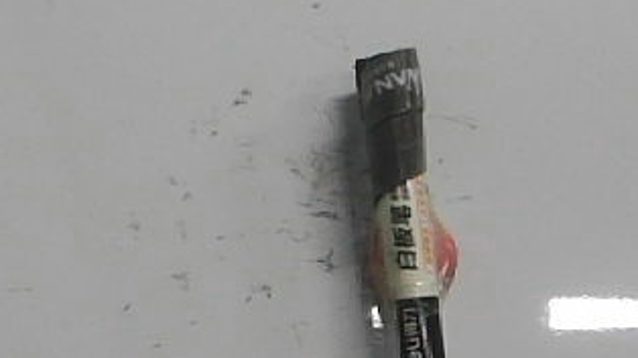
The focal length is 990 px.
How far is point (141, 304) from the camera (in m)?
0.35
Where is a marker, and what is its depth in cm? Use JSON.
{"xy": [413, 249], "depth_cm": 31.4}
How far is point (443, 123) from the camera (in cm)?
34.5
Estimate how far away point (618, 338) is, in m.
0.34
